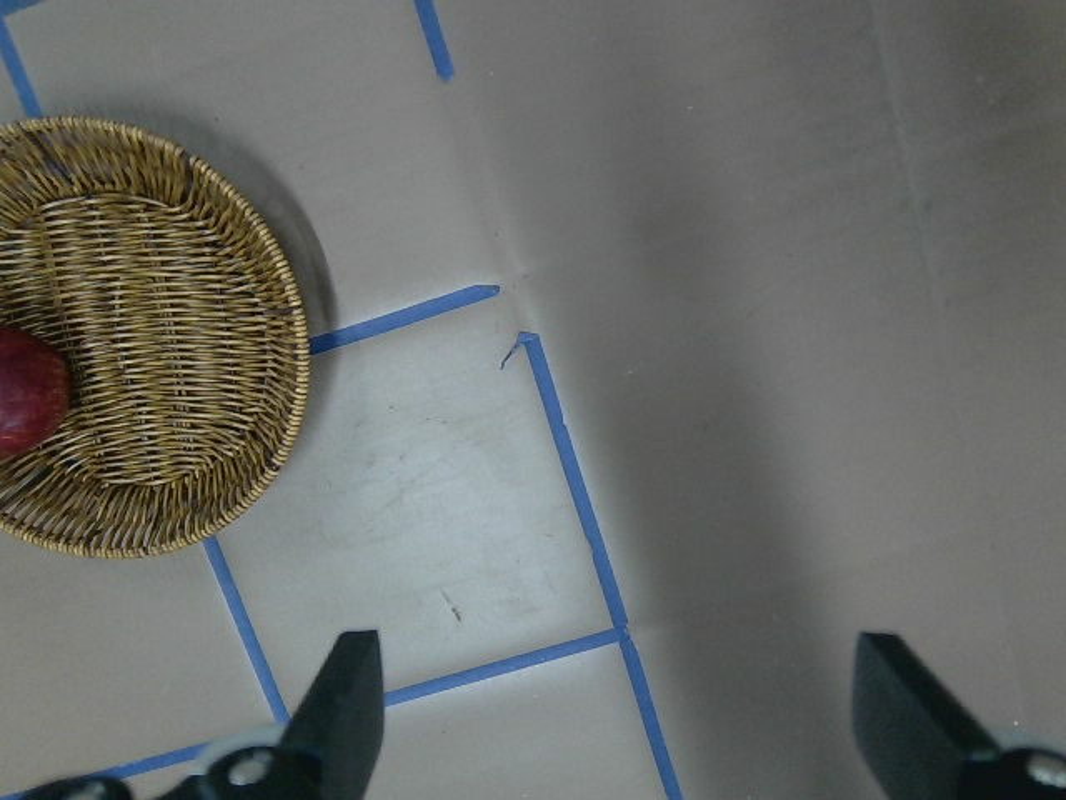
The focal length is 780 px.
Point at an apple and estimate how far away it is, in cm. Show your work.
Pixel: (35, 375)
Opposite edges: (34, 337), (34, 447)
Size in pixels = 447 - 337 = 110 px
Actual size ≈ 6.3 cm
Depth = focal length · actual size / size in pixels = 780 · 6.3 / 110 = 44.7 cm
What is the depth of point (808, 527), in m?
0.492
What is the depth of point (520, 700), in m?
0.520
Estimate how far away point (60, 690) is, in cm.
52.6
